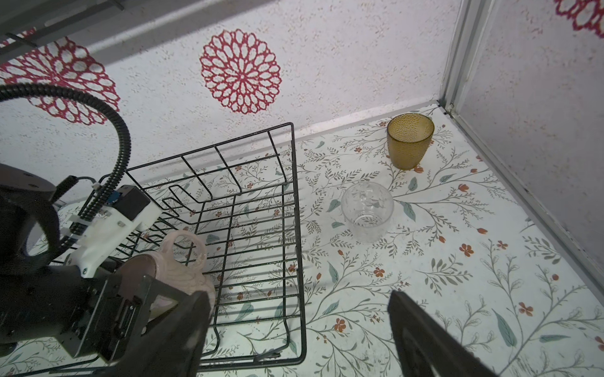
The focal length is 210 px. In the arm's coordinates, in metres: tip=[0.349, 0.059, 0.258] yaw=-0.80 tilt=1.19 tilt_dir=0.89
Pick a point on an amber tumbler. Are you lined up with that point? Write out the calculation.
Amber tumbler: pixel (410, 127)
Going straight down, the gripper lands at: (351, 350)
Error right in the picture ≈ 0.167 m
Error up in the picture ≈ 0.309 m
Picture right, in the arm's axes = (cos(yaw), sin(yaw)) = (cos(-0.80), sin(-0.80)) = (0.697, -0.717)
Picture up, in the arm's axes = (-sin(yaw), cos(yaw)) = (0.717, 0.697)
Move = error right * picture right + error up * picture up = 0.167 * (0.697, -0.717) + 0.309 * (0.717, 0.697) = (0.338, 0.096) m
Target = tip + move = (0.349, 0.059) + (0.338, 0.096) = (0.687, 0.155) m
Distance to move = sqrt(0.338^2 + 0.096^2) = 0.351 m
Lined up (within 0.02 m)? 0.351 >= 0.02, so no
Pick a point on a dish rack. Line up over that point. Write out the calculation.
Dish rack: pixel (231, 199)
Going straight down, the gripper lands at: (351, 350)
Error right in the picture ≈ -0.227 m
Error up in the picture ≈ 0.269 m
Picture right, in the arm's axes = (cos(yaw), sin(yaw)) = (cos(-0.80), sin(-0.80)) = (0.697, -0.717)
Picture up, in the arm's axes = (-sin(yaw), cos(yaw)) = (0.717, 0.697)
Move = error right * picture right + error up * picture up = -0.227 * (0.697, -0.717) + 0.269 * (0.717, 0.697) = (0.035, 0.350) m
Target = tip + move = (0.349, 0.059) + (0.035, 0.350) = (0.384, 0.409) m
Distance to move = sqrt(0.035^2 + 0.350^2) = 0.352 m
Lined up already (within 0.02 m)? 0.352 >= 0.02, so no
